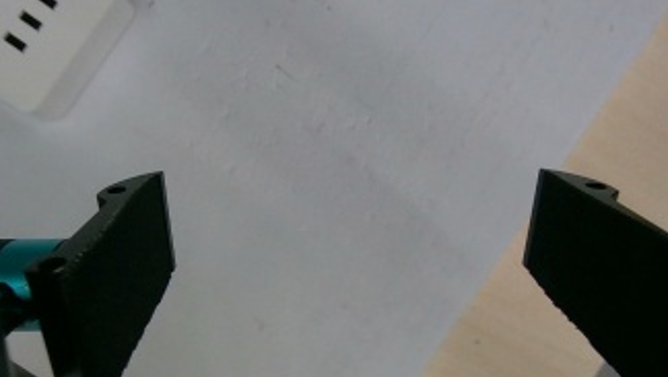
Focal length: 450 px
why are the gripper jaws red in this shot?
They aren't red, both jaws are black.

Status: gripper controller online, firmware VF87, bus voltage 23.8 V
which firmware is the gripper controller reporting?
It's reporting firmware VF87.

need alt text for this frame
Wrist-camera view of an open gripper over a pale surface, with a white slotted object at the top left and a wood-toned area on the right.

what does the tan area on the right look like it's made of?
It looks like light wood or a wood-look laminate.

Camera distance of the spot at [174, 134]? A rough figure will do.
Close to 267 millimetres.

What depth does the camera see the power strip located at [1, 19] at? A rough figure will do.
Around 226 millimetres.

